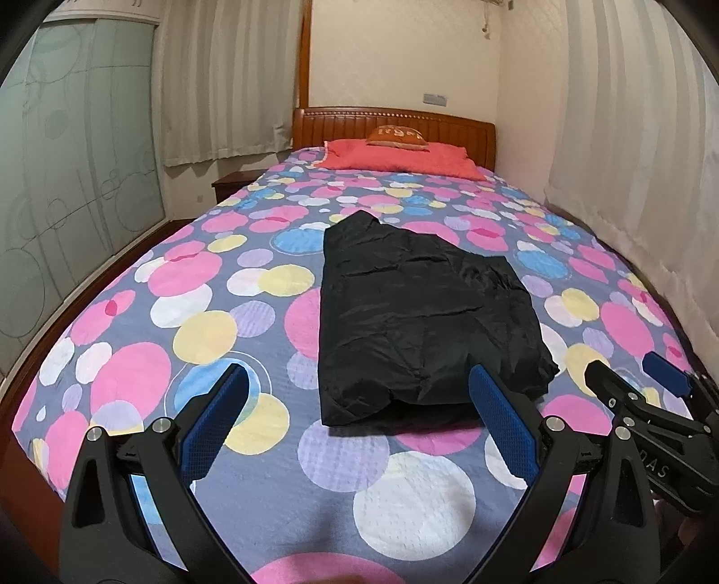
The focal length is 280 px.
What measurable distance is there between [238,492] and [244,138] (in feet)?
7.084

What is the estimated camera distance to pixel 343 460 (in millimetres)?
225

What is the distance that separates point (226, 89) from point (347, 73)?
895 millimetres

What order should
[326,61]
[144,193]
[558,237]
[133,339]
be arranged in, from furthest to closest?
[144,193]
[326,61]
[558,237]
[133,339]

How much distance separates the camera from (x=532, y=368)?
0.738 feet

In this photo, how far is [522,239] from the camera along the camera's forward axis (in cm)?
69.5

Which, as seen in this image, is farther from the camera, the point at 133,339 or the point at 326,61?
the point at 326,61

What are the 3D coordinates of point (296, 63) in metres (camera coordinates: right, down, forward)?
(-0.432, -1.572, 1.398)

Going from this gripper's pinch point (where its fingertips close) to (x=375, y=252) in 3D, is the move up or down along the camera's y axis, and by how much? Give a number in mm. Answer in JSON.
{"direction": "up", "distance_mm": 87}

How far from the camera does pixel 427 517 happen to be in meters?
0.172

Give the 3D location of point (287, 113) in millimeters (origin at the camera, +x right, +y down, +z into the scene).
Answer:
(-505, -1248, 1624)

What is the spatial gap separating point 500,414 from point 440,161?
158.2 centimetres

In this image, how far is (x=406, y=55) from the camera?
1.398m

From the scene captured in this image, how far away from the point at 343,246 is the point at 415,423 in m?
0.271

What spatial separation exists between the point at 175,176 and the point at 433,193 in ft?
7.238

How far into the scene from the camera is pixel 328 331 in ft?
0.944

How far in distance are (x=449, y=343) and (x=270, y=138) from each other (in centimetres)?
202.5

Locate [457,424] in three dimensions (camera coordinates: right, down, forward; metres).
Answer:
(0.106, 0.144, 0.258)

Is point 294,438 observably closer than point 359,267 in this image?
Yes

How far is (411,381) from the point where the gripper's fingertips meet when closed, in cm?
10.7

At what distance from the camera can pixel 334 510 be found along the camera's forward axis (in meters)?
0.180

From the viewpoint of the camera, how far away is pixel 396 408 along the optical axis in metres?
0.236

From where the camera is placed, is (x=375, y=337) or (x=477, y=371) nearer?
(x=477, y=371)

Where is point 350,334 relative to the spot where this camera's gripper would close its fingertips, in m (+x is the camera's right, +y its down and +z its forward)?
(-0.008, 0.008, 0.137)

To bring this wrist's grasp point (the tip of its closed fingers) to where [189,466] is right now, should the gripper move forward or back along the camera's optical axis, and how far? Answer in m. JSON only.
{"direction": "back", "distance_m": 0.076}

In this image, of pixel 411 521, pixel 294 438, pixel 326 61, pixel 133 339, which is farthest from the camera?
pixel 326 61

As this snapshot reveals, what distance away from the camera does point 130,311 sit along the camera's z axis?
0.365 m
